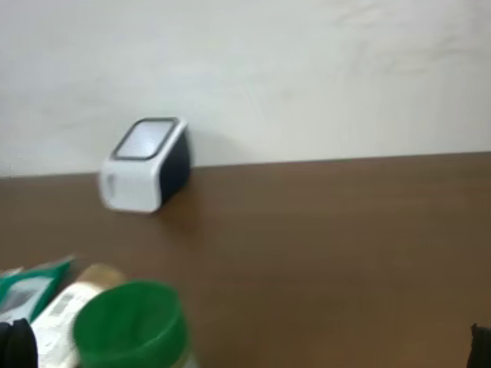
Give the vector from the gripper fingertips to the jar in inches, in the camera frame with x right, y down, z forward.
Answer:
(-2.2, 2.4, 5.8)
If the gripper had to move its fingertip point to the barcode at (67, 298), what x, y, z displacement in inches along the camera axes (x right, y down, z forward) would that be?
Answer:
(-5.4, 2.0, 10.0)
